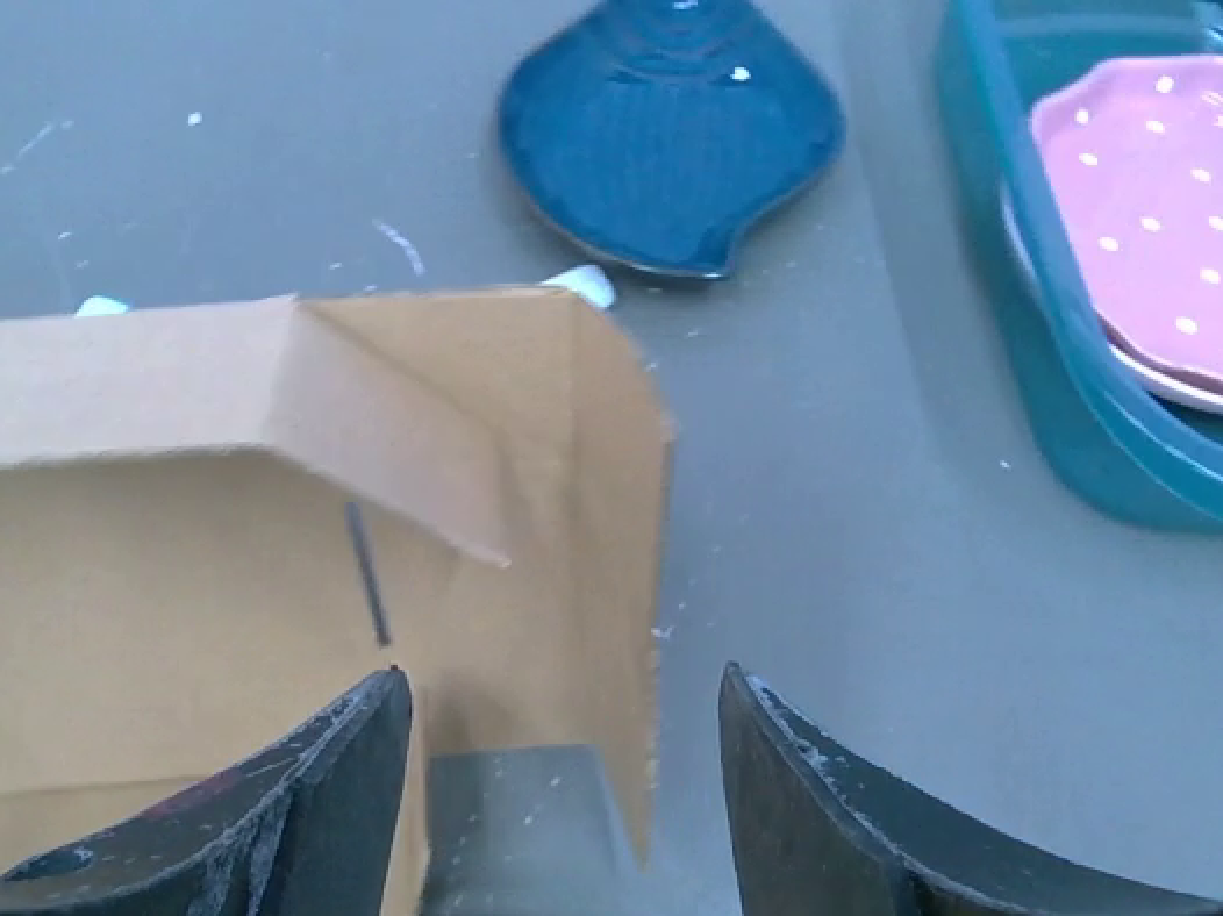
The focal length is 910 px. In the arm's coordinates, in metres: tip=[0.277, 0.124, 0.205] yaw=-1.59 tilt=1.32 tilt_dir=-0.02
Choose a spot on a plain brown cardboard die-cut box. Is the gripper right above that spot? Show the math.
Plain brown cardboard die-cut box: pixel (103, 587)
Spot straight below the gripper: (570, 858)
Gap right in the image ~ -0.133 m
Gap up in the image ~ 0.060 m
Image right, in the arm's axes = (cos(yaw), sin(yaw)) = (cos(-1.59), sin(-1.59)) = (-0.019, -1.000)
Image up, in the arm's axes = (-sin(yaw), cos(yaw)) = (1.000, -0.019)
Move = gap right * image right + gap up * image up = -0.133 * (-0.019, -1.000) + 0.060 * (1.000, -0.019) = (0.063, 0.132) m
Target = tip + move = (0.277, 0.124) + (0.063, 0.132) = (0.340, 0.256) m
Length of the move = sqrt(0.063**2 + 0.132**2) = 0.146 m
Lined up (within 0.02 m)? 0.146 >= 0.02, so no
